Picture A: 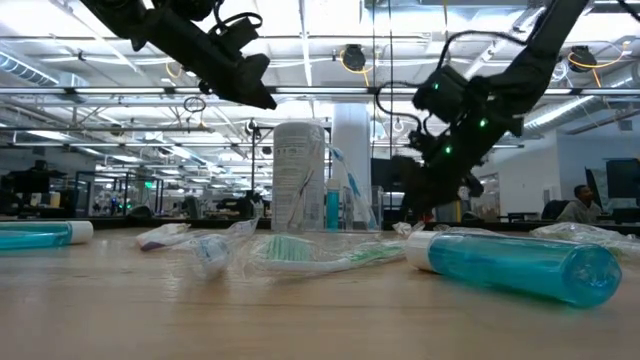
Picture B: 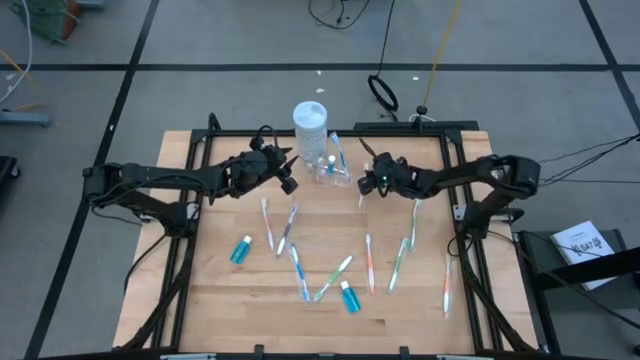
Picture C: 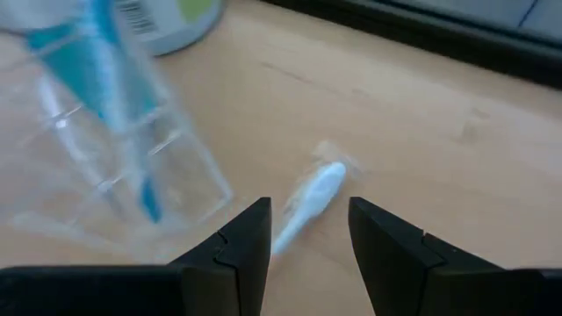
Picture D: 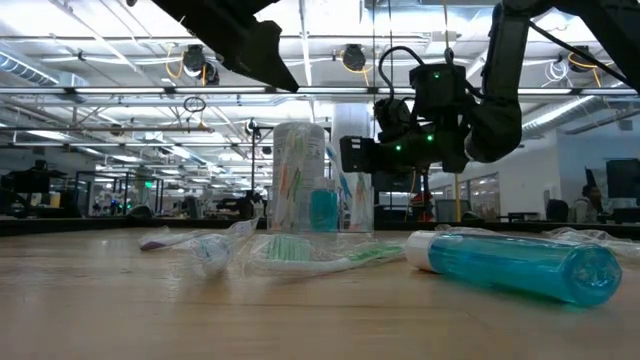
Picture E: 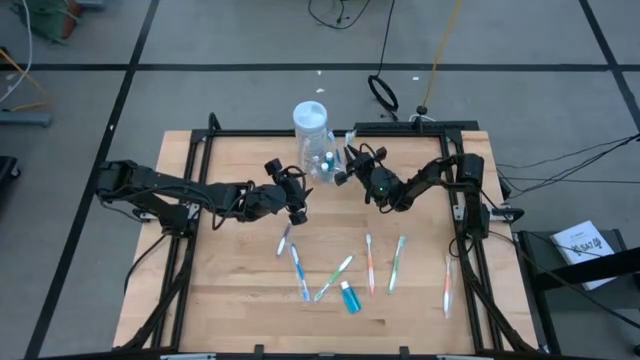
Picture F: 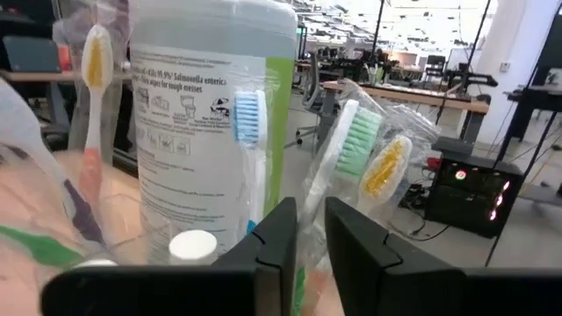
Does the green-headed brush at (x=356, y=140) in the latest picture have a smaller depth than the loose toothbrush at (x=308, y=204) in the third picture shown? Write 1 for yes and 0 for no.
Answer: 1
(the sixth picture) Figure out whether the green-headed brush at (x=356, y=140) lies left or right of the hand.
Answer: Right
